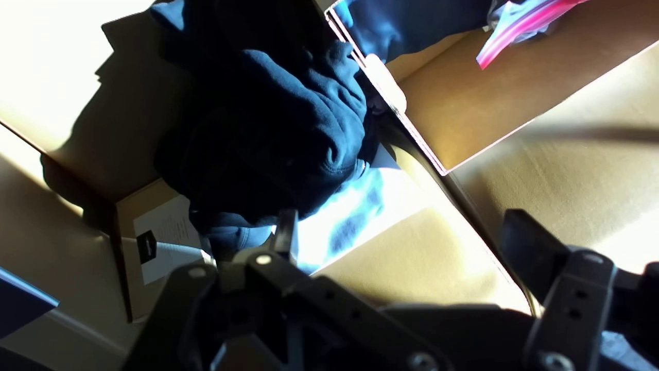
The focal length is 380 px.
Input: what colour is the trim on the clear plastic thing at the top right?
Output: It's bright pink.
Input: From this vantage point, how far off is the surface at (644, 119)?
Output: ~52 cm
Input: I want to know how far the surface at (62, 324) is from the cloth at (267, 123).
Output: ~43 cm
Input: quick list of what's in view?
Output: dark blue fabric, cardboard boxes, plastic with a coloured edge, black gripper parts
Input: Hey, which is nearer the camera, the surface at (71, 130) or the cloth at (267, 123)?
Output: the cloth at (267, 123)
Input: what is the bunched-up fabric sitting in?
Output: an open cardboard box
Input: Camera-to-surface at (106, 258) range?
Output: ~68 cm
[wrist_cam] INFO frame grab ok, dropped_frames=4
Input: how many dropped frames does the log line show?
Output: It shows 4 dropped frames.
